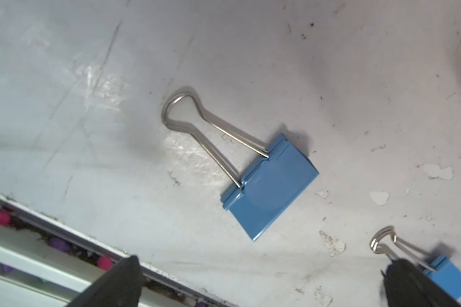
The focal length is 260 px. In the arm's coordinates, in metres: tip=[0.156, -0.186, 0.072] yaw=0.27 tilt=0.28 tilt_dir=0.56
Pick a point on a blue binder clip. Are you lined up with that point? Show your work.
Blue binder clip: pixel (259, 195)
Spot straight below the gripper: (241, 186)
Gap right in the image ≈ 0.008 m
Gap up in the image ≈ -0.004 m
Image right, in the arm's axes = (cos(yaw), sin(yaw)) = (cos(0.27), sin(0.27)) = (0.964, 0.267)
Image up, in the arm's axes = (-sin(yaw), cos(yaw)) = (-0.267, 0.964)
Move = gap right × image right + gap up × image up = 0.008 × (0.964, 0.267) + (-0.004) × (-0.267, 0.964) = (0.009, -0.002) m
Target = tip + move = (0.156, -0.186) + (0.009, -0.002) = (0.165, -0.188) m
Length of the move = √(0.009² + (-0.002)²) = 0.009 m
Lined up (within 0.02 m)? 0.009 < 0.02, so yes
